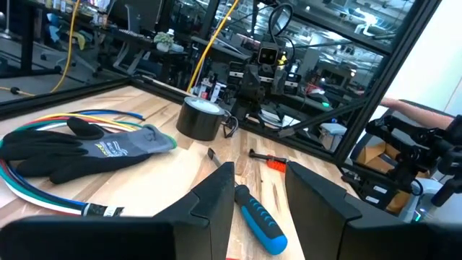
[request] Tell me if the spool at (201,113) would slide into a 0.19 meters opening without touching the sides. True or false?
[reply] true
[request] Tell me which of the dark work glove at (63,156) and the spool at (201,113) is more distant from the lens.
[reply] spool
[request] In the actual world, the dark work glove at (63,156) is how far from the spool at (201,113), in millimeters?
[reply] 288
